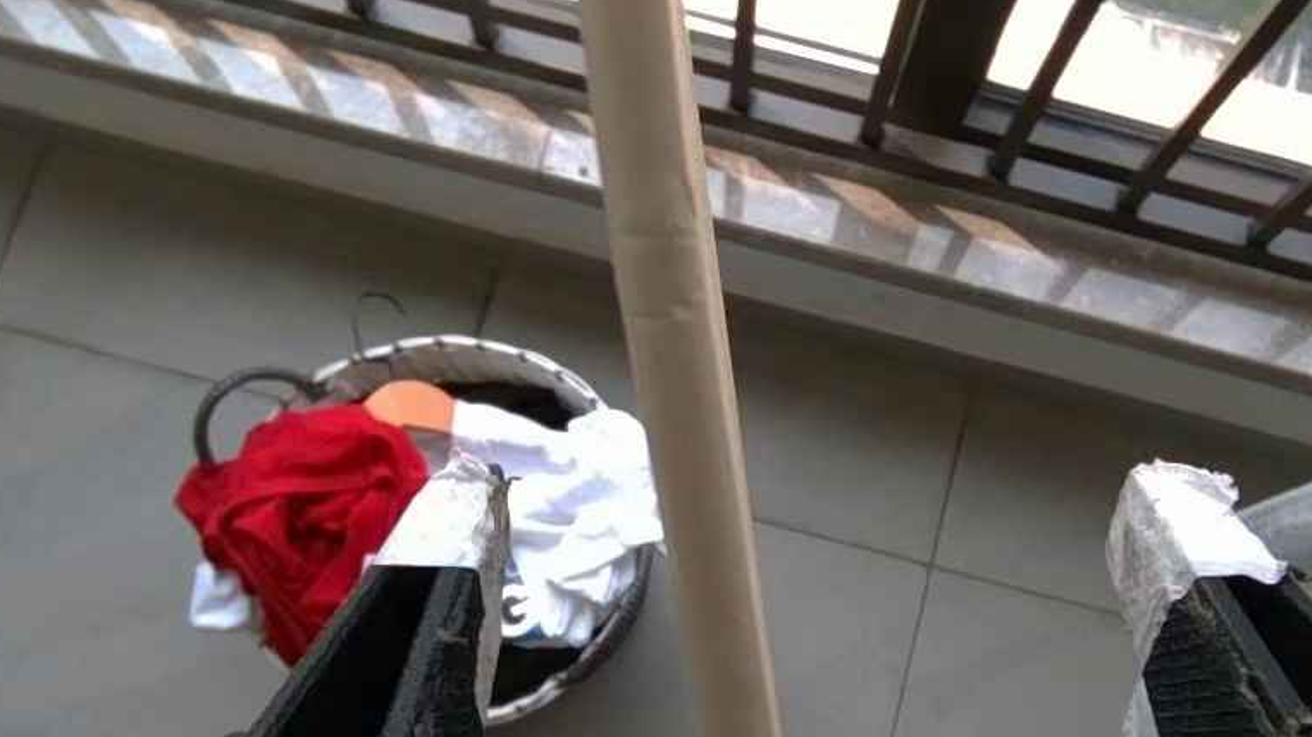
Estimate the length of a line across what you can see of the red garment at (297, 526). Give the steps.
Physical size ~ 17.2 cm
Endpoints: (233, 572), (412, 446)
Size in the image = sqrt((412 - 233)**2 + (572 - 446)**2) = 219 px
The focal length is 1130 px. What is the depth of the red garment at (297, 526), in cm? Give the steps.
Distance = focal length * physical size / size in the image = 1130 * 17.2 / 219 = 88.7 cm
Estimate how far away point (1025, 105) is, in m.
0.949
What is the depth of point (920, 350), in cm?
129.9
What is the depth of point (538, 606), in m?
0.955
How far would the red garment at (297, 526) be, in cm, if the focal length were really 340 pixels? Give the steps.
Distance = focal length * physical size / size in the image = 340 * 17.2 / 219 = 26.7 cm
